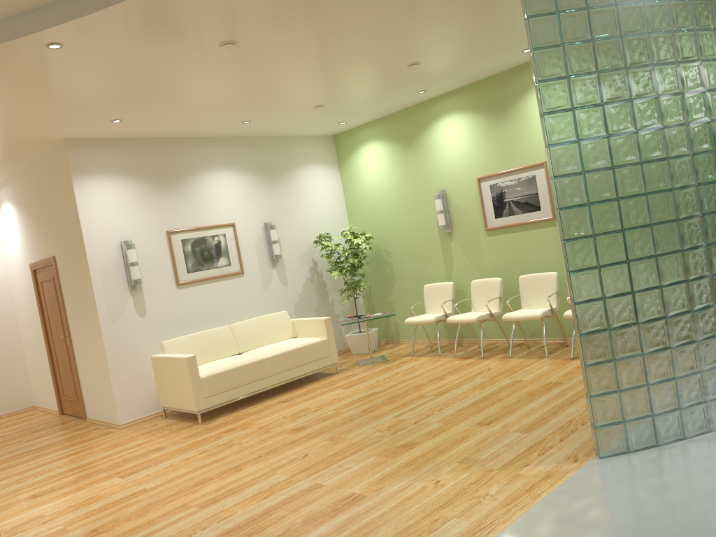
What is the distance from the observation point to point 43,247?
8.03 m

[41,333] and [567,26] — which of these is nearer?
[567,26]

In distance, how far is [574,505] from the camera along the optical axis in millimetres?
3385

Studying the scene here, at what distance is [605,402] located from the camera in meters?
3.92

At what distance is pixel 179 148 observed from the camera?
7927 millimetres

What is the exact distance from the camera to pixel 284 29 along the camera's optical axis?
15.8 ft

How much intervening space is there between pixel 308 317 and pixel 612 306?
18.8 ft

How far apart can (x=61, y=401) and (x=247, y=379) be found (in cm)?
318

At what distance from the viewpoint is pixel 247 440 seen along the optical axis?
5.71m

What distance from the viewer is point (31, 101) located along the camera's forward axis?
5.49 meters

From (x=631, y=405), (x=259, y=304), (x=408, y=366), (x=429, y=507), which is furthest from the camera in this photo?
(x=259, y=304)

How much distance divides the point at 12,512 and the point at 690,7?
242 inches

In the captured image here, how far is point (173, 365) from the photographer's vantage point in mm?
6842

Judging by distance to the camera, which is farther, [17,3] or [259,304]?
[259,304]

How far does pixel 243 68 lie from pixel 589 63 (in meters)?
3.09

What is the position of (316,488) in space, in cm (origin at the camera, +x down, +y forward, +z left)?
(152, 428, 29)

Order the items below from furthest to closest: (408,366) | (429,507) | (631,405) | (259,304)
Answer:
1. (259,304)
2. (408,366)
3. (631,405)
4. (429,507)

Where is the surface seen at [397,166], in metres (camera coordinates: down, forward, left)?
(-1.46, 8.92, -0.57)

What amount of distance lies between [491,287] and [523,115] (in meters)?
2.12

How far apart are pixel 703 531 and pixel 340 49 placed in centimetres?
453

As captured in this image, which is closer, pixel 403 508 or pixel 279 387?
pixel 403 508

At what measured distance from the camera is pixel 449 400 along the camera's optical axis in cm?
587

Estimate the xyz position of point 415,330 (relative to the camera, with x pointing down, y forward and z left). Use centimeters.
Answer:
(83, 832, -77)
